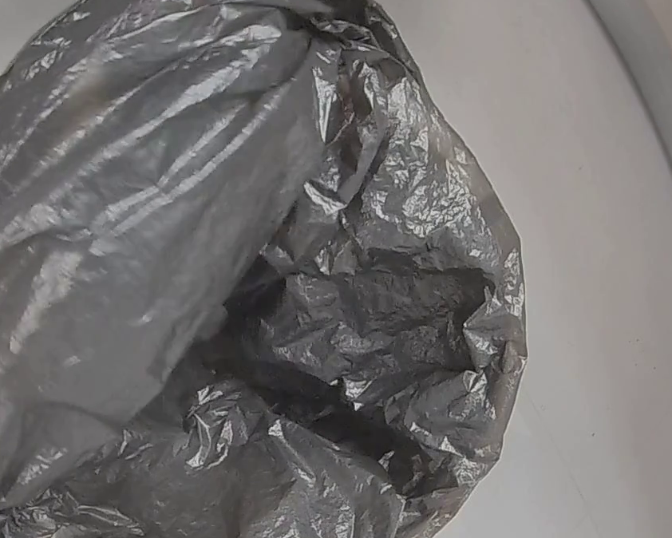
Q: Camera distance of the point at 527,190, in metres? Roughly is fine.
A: 0.49 m
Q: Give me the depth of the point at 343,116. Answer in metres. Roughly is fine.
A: 0.13 m
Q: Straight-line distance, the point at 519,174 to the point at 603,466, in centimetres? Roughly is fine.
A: 48 cm
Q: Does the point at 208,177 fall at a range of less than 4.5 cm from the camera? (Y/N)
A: N
